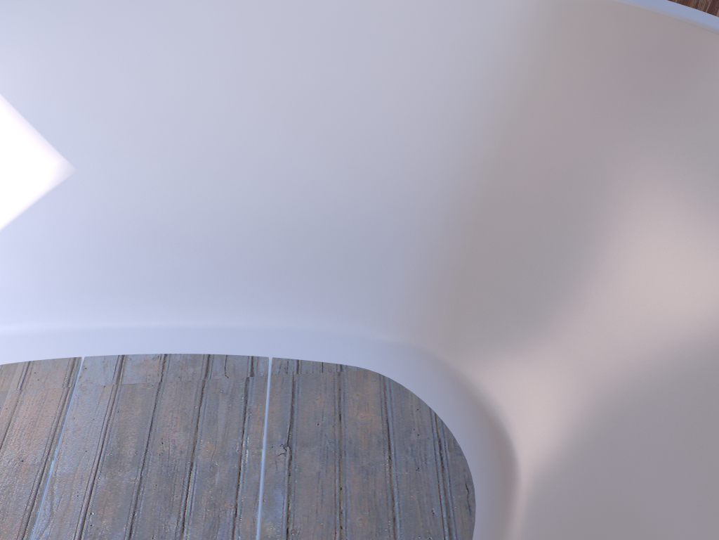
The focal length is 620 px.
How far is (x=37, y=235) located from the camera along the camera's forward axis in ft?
3.91

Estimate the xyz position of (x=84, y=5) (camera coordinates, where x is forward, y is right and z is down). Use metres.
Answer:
(0.92, -0.41, -0.39)

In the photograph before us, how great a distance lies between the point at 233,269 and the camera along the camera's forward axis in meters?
1.22

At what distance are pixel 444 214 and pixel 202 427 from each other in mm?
596

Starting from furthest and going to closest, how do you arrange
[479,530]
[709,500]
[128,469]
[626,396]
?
[128,469] → [479,530] → [626,396] → [709,500]

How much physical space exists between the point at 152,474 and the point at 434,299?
60 cm

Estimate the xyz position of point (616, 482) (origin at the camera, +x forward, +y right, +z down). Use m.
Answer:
(0.87, 0.36, 0.30)

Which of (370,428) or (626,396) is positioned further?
(370,428)

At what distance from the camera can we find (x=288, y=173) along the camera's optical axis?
1.08 metres

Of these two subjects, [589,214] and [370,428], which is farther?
[370,428]

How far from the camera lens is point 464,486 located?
3.51ft

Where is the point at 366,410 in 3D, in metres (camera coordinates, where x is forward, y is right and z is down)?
(1.17, 0.01, 0.26)

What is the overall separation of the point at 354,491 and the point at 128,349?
557mm

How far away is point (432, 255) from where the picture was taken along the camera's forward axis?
1.12 meters

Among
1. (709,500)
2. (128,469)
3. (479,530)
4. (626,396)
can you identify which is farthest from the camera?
(128,469)

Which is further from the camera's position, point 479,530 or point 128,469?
point 128,469

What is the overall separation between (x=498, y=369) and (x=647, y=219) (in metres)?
0.38

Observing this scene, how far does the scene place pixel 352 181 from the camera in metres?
1.07

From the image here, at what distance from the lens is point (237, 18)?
919 millimetres

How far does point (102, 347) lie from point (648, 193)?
1.06 m

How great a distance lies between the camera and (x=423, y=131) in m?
0.99

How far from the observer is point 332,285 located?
120 cm

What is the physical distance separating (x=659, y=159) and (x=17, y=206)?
1.08 metres
